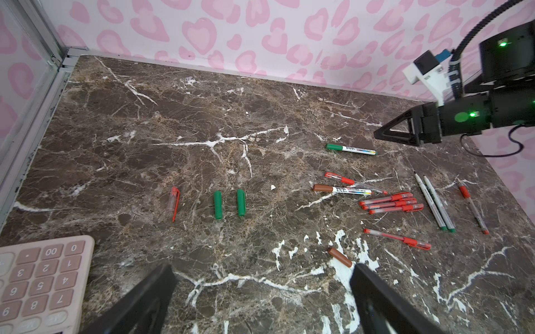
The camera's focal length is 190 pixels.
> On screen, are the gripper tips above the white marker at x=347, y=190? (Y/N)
N.
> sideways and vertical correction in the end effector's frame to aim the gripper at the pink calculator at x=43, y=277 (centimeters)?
In the end effector's frame, pointing the fingers straight at the pink calculator at x=43, y=277 calls for a shift of 24.2 cm left and 11.1 cm down.
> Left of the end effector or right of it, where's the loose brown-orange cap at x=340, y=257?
Going by the photo, right.
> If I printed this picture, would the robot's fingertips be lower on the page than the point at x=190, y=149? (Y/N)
Y.
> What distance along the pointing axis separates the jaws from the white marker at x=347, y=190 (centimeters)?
26.1 cm forward.
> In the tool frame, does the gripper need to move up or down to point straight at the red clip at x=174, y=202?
To aim directly at the red clip at x=174, y=202, the end effector must shift, in its own frame, down.
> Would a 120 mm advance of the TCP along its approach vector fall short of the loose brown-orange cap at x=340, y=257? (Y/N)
Y
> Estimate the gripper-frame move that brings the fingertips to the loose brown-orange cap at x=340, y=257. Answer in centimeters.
The gripper should go 13.8 cm right, 18.3 cm down and 15.6 cm forward.
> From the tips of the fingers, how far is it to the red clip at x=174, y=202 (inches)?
About 9.5 in from the red clip at x=174, y=202.
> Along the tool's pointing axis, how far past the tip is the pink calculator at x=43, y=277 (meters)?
It's 0.077 m.
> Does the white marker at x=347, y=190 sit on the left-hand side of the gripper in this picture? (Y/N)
N
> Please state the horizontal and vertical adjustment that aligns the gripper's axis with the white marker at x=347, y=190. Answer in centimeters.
In gripper coordinates, pointing the fingers straight at the white marker at x=347, y=190 calls for a shift of 18.3 cm right and 12.6 cm down.
